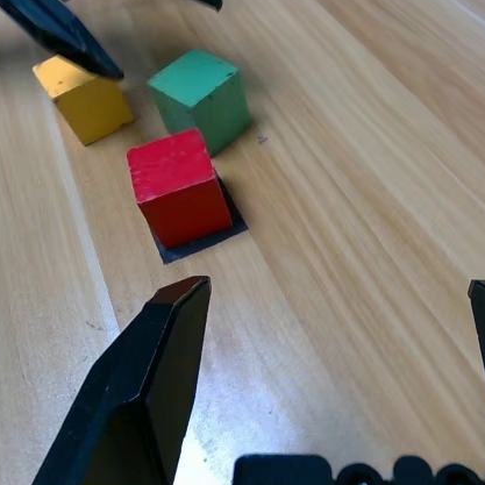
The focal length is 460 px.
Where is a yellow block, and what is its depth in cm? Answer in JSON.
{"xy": [90, 100], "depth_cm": 28.1}
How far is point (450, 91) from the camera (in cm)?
29.6
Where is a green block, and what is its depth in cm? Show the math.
Position in the image: (198, 91)
Edge pixels: (176, 62), (232, 140)
Span in the image = √((232 − 176)² + (140 − 62)²) = 96 px
Real span ≈ 5.6 cm
Distance = focal length × real span ÷ span in the image = 460 × 5.6 ÷ 96 = 26.8 cm
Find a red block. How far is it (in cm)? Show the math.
Position in the image: (180, 199)
Edge pixels: (159, 140), (195, 238)
Span in the image = √((195 − 159)² + (238 − 140)²) = 104 px
Real span ≈ 5.4 cm
Distance = focal length × real span ÷ span in the image = 460 × 5.4 ÷ 104 = 23.9 cm
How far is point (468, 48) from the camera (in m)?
0.317
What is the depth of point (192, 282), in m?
0.123
